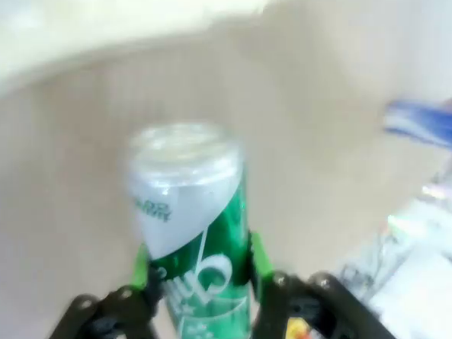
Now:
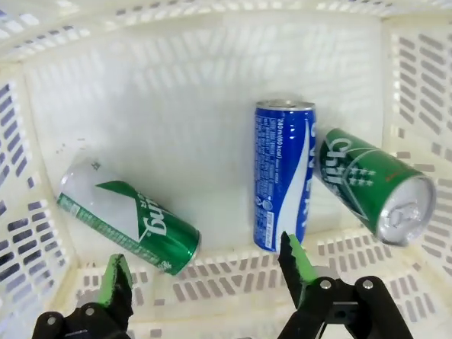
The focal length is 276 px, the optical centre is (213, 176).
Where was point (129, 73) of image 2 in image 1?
out of view
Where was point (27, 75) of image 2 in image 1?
out of view
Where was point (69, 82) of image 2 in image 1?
out of view
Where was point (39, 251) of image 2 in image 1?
out of view
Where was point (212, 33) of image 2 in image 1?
out of view
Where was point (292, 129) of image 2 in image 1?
moved
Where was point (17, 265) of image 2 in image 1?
out of view
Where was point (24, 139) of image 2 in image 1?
out of view
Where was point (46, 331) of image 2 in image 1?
on the gripper
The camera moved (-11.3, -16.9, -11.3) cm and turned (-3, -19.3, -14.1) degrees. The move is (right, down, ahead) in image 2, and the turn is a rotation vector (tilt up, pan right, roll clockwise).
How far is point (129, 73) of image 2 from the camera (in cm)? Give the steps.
In image 1: out of view, so can't triangulate
Depth by eye: about 22.3 cm
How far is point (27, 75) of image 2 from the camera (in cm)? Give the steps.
In image 1: out of view, so can't triangulate
Depth by eye: about 21.2 cm
